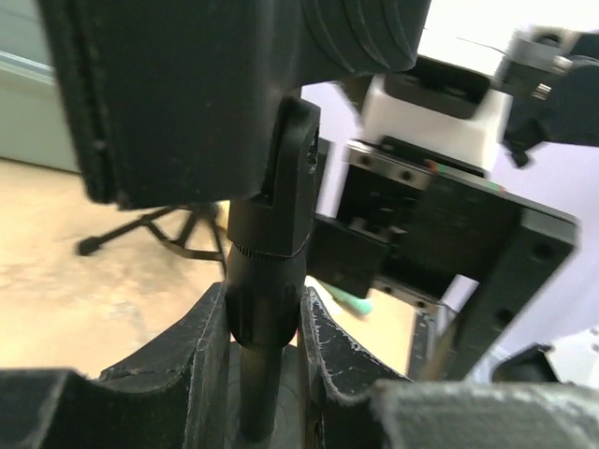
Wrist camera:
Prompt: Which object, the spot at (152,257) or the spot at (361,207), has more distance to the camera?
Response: The spot at (152,257).

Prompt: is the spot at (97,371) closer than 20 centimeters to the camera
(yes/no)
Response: No.

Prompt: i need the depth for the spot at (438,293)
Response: 21.6 centimeters.

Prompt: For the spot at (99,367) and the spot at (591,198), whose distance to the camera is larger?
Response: The spot at (591,198).

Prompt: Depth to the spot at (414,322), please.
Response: 60.9 centimeters.

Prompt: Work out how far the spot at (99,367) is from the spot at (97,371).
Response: 0.4 centimeters.

